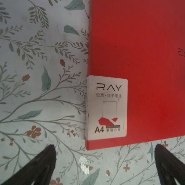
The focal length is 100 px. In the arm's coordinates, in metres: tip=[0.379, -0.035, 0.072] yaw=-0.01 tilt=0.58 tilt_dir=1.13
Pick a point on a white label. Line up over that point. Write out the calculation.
White label: at (106, 107)
Spot straight below the gripper: (96, 134)
Error right in the image ≈ 0.015 m
Error up in the image ≈ 0.033 m
Image right, in the arm's axes = (cos(yaw), sin(yaw)) = (cos(-0.01), sin(-0.01)) = (1.000, -0.010)
Image up, in the arm's axes = (-sin(yaw), cos(yaw)) = (0.010, 1.000)
Move = error right × image right + error up × image up = 0.015 × (1.000, -0.010) + 0.033 × (0.010, 1.000) = (0.015, 0.033) m
Goal = tip + move = (0.379, -0.035) + (0.015, 0.033) = (0.394, -0.002) m
Length of the move = √(0.015² + 0.033²) = 0.036 m
Lined up to begin with (within 0.02 m)? 0.036 ≥ 0.02, so no
